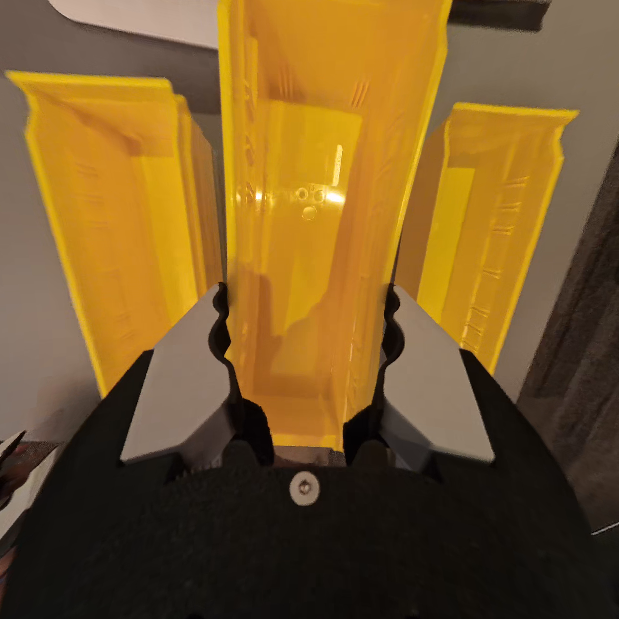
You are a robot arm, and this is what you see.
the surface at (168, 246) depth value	31.8 cm
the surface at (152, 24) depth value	26.2 cm
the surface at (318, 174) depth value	20.9 cm
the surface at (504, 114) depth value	21.7 cm
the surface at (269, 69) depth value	17.0 cm
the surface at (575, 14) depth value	27.4 cm
